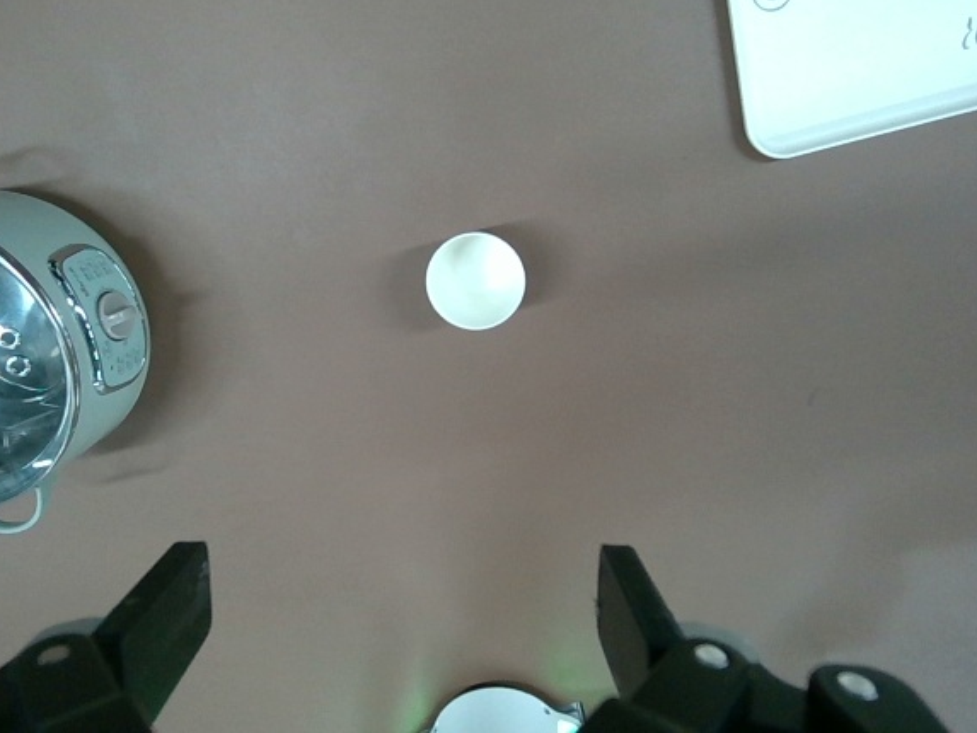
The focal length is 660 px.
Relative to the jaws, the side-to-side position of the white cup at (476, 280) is 3.7 centimetres right.
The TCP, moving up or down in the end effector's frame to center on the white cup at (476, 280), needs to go 7.0 centimetres up.
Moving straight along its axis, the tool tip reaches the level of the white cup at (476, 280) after 41.6 centimetres.
